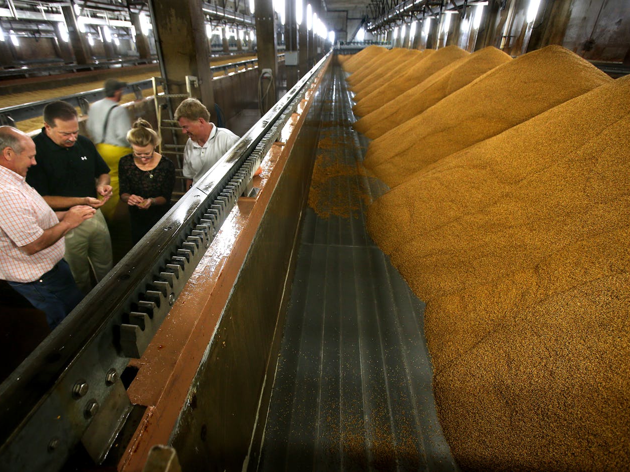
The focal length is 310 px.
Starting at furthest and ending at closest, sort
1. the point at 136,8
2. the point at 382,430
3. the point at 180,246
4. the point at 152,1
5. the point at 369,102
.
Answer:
the point at 136,8 > the point at 369,102 > the point at 152,1 > the point at 382,430 > the point at 180,246

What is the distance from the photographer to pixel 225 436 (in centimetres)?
104

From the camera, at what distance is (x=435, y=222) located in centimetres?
264

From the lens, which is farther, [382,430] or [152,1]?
[152,1]

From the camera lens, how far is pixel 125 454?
581 millimetres

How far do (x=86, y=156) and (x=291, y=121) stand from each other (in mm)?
1825

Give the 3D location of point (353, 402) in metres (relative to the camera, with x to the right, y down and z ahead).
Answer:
(0.21, 0.89, 1.64)

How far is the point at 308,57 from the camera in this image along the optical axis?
54.3 feet

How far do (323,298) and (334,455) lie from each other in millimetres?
999

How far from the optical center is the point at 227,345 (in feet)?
3.51

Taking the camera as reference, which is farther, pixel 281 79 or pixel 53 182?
pixel 281 79

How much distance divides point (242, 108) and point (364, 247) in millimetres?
8864

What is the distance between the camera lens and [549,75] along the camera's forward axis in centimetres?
358

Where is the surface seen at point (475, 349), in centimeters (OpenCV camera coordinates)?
(89, 63, 171)

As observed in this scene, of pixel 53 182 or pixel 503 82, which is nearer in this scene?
pixel 53 182

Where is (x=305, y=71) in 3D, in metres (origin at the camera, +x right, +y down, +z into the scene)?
(-0.50, -8.35, 15.64)

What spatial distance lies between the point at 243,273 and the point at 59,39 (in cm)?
1817

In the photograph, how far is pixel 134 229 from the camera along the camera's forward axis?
245 cm

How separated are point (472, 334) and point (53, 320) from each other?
256 centimetres

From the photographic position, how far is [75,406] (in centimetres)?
54

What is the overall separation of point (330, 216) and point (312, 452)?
2.22 metres

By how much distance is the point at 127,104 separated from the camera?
168 inches

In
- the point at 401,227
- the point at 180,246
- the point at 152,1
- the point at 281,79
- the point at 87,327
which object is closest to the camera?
the point at 87,327
